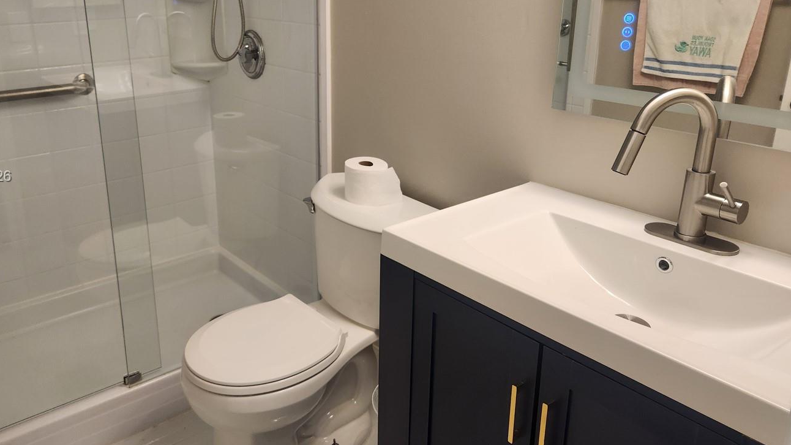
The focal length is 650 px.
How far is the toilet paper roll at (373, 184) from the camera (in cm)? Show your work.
Endpoints: (344, 182), (400, 182)
Real span ≈ 15.5 cm
Apparent span = 400 - 344 = 56 px
Depth = focal length × real span / apparent span = 650 × 15.5 / 56 = 179.9 cm
